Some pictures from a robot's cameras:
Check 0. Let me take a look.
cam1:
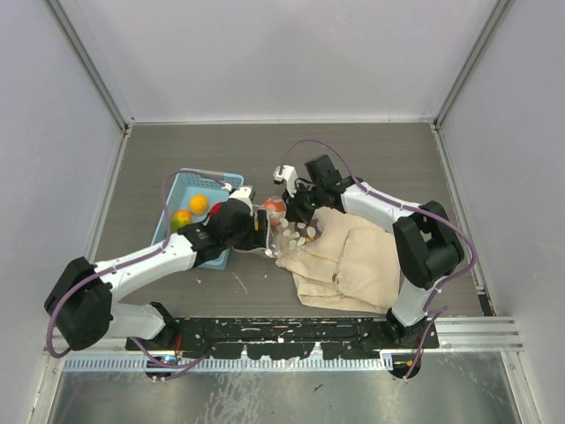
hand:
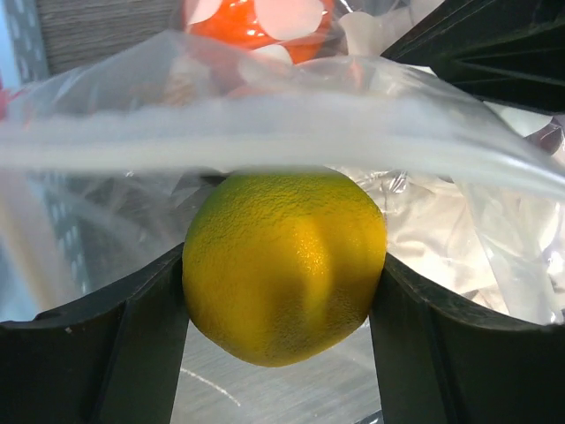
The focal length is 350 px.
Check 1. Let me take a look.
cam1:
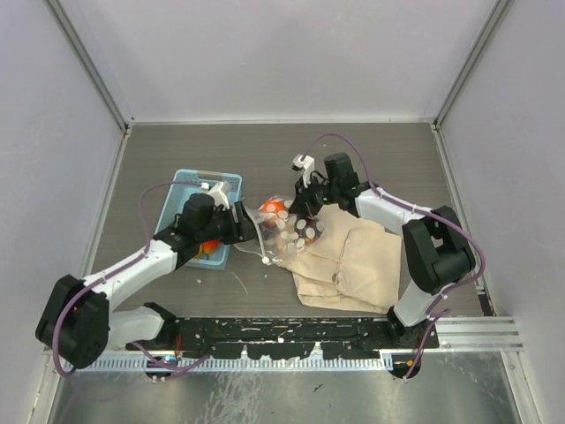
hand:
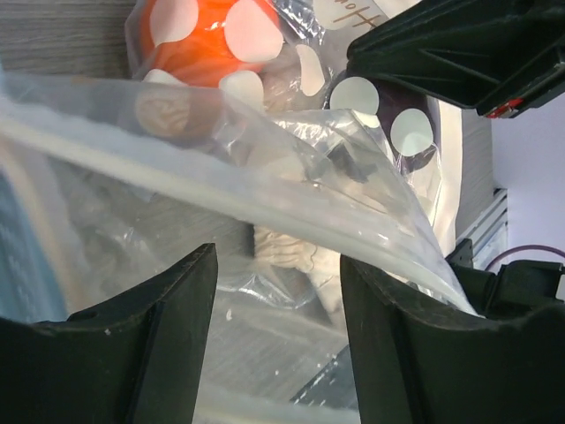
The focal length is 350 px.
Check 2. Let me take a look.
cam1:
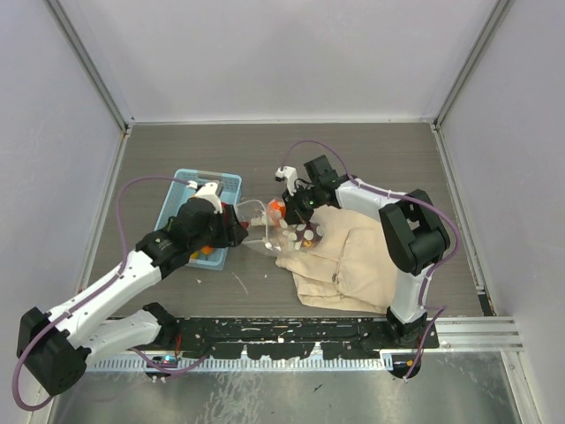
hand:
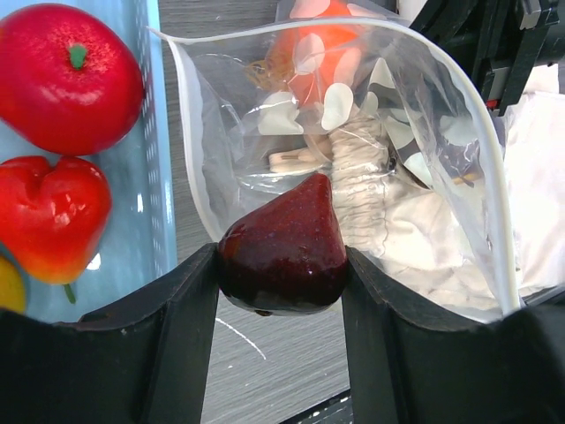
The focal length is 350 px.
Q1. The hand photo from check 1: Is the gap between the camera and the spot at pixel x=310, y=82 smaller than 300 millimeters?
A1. yep

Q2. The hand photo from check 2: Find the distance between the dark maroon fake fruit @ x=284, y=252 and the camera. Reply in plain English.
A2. The dark maroon fake fruit @ x=284, y=252 sits about 122 millimeters away.

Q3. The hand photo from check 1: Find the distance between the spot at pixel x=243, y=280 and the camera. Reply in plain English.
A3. It's 270 millimeters away.

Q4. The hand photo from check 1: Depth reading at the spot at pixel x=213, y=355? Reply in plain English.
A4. Approximately 258 millimeters.

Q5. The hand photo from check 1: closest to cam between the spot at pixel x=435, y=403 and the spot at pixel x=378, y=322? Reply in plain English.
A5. That would be the spot at pixel x=435, y=403.

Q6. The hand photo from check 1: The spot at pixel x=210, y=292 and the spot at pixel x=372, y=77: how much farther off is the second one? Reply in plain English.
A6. 63 millimeters.

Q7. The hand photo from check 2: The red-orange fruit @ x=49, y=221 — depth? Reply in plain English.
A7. That's 180 millimeters.

